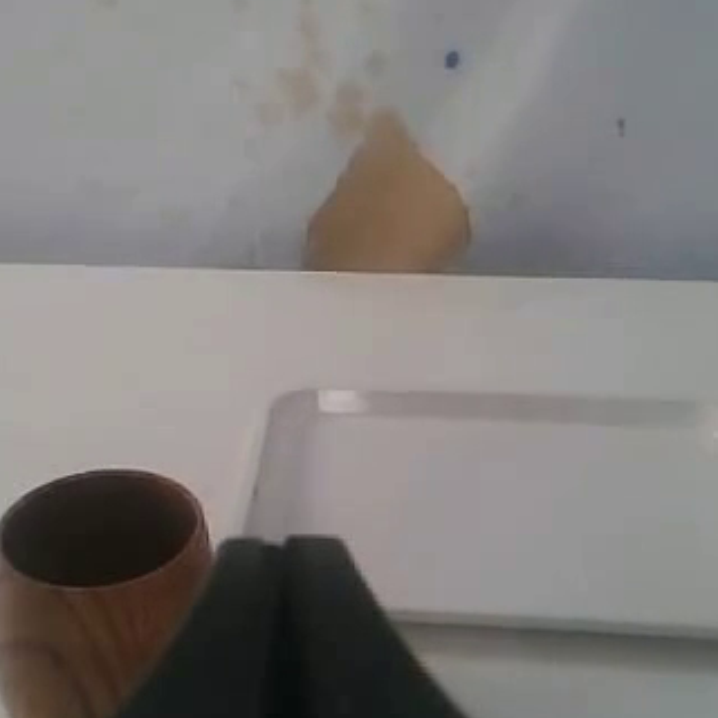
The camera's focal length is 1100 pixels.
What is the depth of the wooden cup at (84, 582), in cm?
34.4
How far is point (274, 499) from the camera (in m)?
0.492
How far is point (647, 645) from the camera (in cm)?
40.9
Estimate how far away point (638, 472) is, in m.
0.513
